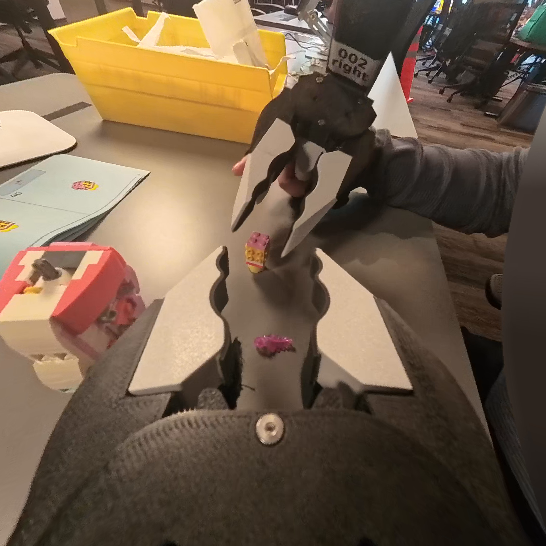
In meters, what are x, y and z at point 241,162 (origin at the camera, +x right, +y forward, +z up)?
(-0.030, 0.215, 0.104)

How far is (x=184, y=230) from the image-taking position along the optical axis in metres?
0.239

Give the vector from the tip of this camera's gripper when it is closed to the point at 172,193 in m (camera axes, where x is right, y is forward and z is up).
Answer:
(-0.121, 0.123, 0.080)

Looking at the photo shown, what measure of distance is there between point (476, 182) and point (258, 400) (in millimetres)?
326

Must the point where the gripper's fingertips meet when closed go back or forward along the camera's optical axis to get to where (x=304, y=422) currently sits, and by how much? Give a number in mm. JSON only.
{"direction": "back", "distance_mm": 101}

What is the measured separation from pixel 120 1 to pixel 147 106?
568.0 cm

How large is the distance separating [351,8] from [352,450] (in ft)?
0.728

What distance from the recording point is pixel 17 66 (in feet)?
6.836

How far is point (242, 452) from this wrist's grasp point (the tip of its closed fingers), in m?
0.118

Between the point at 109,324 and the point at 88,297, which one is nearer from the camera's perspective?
the point at 88,297

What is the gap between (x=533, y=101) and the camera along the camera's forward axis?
8.792 ft

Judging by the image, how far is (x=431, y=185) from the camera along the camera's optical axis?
271 mm

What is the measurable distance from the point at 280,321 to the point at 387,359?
4.75 inches

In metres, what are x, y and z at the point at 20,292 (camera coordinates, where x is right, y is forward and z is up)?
(-0.095, 0.086, -0.007)

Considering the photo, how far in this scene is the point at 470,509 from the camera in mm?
40

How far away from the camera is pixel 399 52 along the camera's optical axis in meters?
1.432

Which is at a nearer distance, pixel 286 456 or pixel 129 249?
pixel 286 456

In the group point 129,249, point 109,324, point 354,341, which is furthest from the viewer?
point 129,249

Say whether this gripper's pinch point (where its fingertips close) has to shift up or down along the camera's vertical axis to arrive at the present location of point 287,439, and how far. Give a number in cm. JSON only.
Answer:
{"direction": "down", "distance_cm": 5.1}

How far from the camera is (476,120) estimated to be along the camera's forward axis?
2893 mm

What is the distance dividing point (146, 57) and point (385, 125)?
1.452 ft

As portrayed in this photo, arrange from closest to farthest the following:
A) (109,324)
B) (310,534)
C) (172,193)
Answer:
(310,534)
(109,324)
(172,193)

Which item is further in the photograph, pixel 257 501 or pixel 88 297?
pixel 88 297

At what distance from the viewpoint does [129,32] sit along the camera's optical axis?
315mm

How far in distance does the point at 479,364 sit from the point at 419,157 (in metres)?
0.251

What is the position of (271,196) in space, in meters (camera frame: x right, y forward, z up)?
(-0.002, 0.294, 0.099)

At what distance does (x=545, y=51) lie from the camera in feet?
8.057
